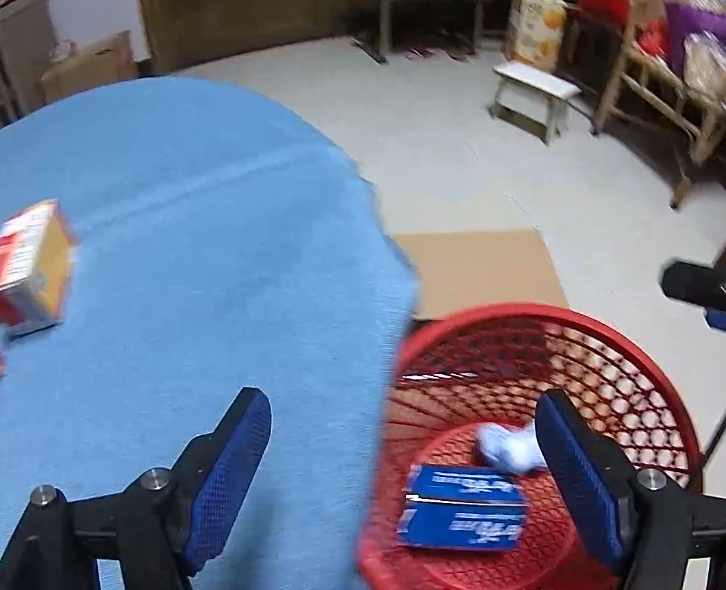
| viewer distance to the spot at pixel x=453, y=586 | 26.6 cm |
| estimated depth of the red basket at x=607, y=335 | 26.5 cm |
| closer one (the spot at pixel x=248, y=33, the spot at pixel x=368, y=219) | The spot at pixel x=368, y=219 |
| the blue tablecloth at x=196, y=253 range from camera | 26.2 cm |
